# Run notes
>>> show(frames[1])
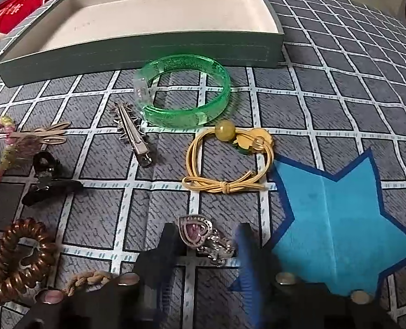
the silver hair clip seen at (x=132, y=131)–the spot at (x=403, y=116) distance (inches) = 9.3
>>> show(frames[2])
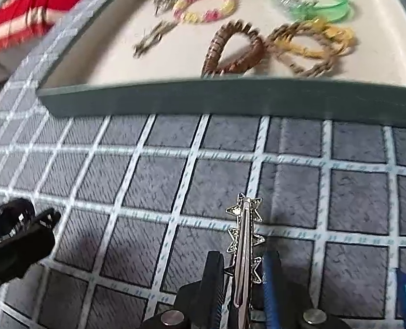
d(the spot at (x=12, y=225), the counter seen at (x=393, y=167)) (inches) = 8.5
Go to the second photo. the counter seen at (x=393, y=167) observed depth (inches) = 5.6
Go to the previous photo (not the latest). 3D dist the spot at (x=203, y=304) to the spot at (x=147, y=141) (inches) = 4.1
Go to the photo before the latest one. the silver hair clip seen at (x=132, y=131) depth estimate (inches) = 6.2
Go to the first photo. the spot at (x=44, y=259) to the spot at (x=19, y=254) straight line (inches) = 1.2
